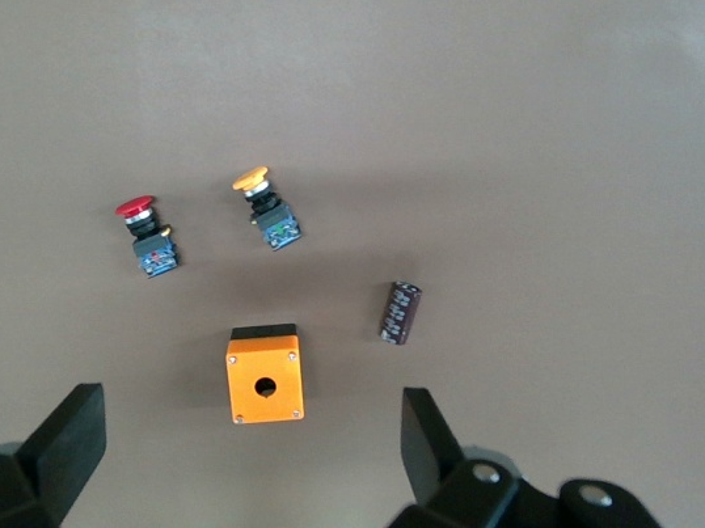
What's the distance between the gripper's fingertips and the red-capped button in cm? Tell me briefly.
37.1 cm.

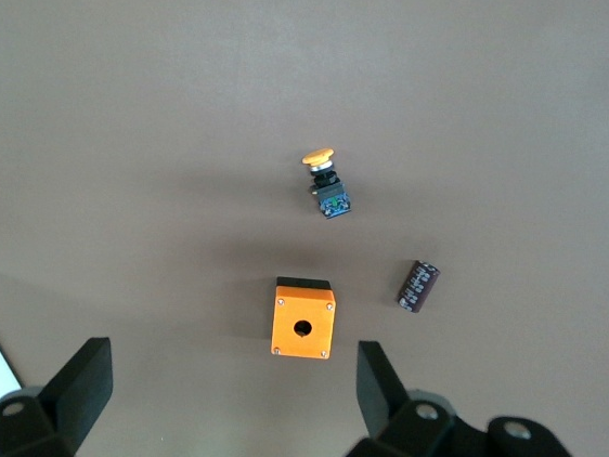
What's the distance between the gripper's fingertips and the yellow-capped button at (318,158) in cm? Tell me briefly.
35.7 cm.

